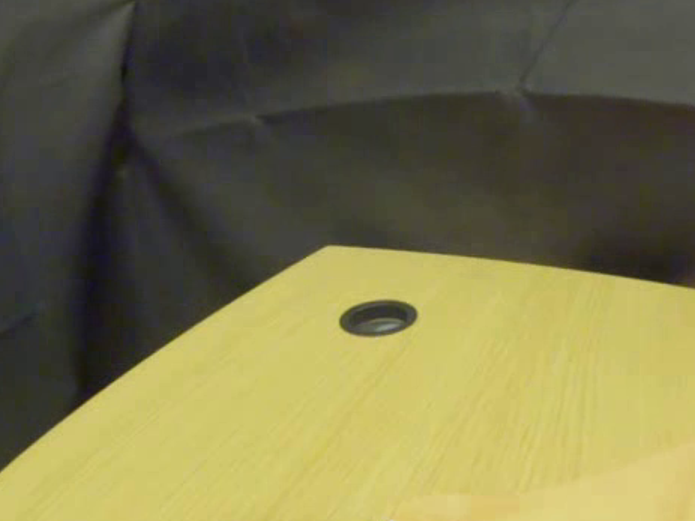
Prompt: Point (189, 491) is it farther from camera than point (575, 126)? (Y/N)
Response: N

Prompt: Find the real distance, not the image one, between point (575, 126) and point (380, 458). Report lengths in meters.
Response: 0.408

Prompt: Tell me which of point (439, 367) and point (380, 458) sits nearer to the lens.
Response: point (380, 458)

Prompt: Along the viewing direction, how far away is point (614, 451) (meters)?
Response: 0.171

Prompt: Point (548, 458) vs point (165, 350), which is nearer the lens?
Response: point (548, 458)

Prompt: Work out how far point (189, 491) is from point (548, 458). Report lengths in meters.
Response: 0.162

